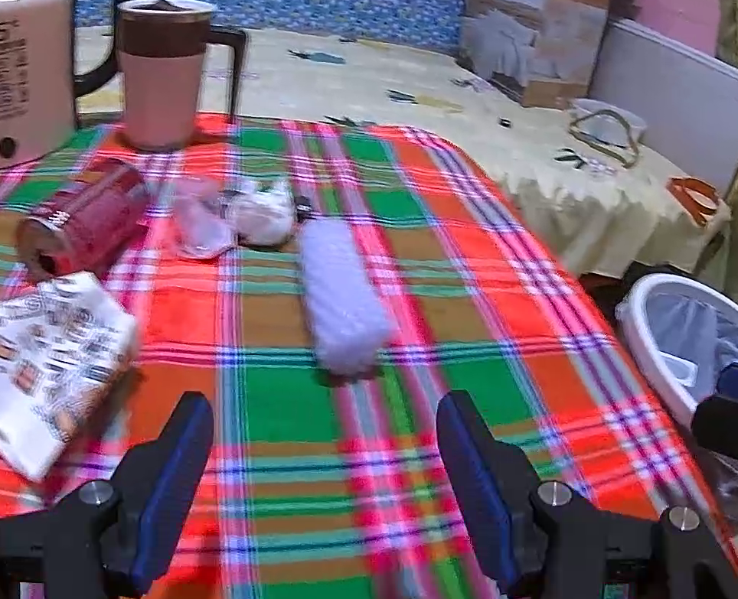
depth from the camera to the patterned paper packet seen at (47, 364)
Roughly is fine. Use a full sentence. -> The patterned paper packet seen at (47, 364) is at a depth of 17 centimeters.
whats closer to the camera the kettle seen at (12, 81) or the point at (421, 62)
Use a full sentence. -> Between the kettle seen at (12, 81) and the point at (421, 62), the one that comes first in depth is the kettle seen at (12, 81).
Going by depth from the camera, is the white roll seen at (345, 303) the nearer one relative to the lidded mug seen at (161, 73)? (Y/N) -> Y
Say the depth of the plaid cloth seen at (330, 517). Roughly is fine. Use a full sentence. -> From the lens, the plaid cloth seen at (330, 517) is about 17 centimeters away.
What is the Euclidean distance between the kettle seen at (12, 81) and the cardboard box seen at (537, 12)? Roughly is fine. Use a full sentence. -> A straight line from the kettle seen at (12, 81) to the cardboard box seen at (537, 12) would be 128 centimeters long.
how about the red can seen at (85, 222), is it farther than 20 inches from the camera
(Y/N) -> N
